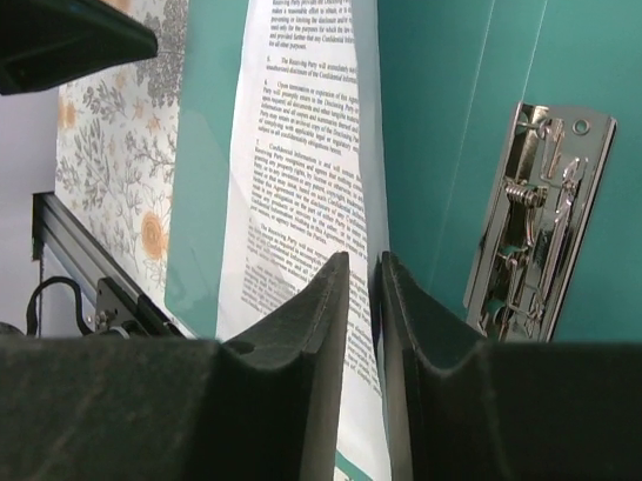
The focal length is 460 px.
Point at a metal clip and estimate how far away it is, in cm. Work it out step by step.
Position in the image: (539, 209)
Edge pixels: (490, 207), (582, 235)
Apparent span = √((582 - 490)² + (235 - 207)²) = 96 px
Physical span ≈ 3.5 cm
Depth = focal length × physical span / apparent span = 460 × 3.5 / 96 = 16.8 cm
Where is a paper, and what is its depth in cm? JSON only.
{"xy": [306, 154], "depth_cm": 24.7}
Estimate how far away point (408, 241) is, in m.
0.207
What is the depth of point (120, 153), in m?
0.413
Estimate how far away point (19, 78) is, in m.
0.257
